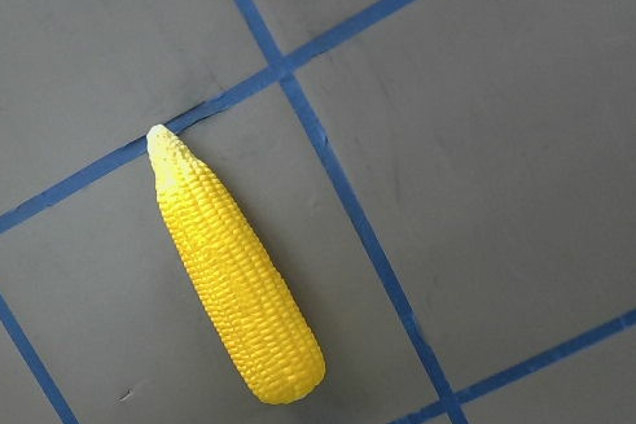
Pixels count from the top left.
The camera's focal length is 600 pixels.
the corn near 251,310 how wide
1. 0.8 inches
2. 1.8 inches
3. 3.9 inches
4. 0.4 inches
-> 2.
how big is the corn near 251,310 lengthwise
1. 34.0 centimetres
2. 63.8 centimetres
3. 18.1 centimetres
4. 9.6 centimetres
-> 3.
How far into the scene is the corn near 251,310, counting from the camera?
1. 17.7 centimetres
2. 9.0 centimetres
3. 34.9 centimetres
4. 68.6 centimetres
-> 3.
